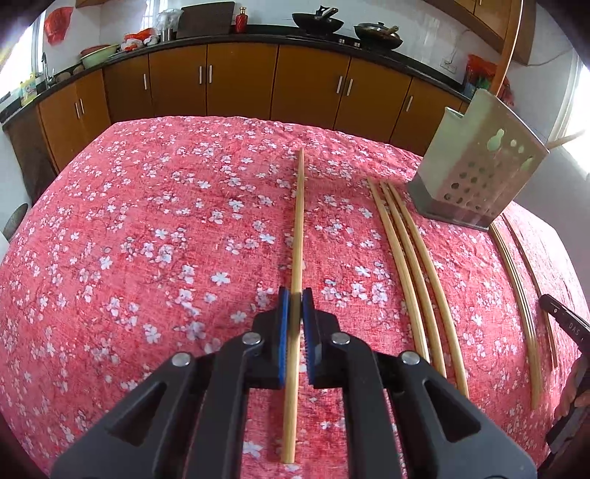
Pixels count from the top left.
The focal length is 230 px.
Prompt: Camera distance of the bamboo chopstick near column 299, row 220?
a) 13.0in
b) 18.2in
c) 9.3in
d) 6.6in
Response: d

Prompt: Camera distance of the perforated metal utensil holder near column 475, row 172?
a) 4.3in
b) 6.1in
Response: b

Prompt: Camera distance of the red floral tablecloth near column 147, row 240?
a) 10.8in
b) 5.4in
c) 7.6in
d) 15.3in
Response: b

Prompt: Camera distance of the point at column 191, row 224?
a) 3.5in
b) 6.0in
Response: b

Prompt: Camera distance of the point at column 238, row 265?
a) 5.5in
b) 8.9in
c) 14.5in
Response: a

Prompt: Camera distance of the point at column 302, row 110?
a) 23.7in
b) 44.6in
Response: b

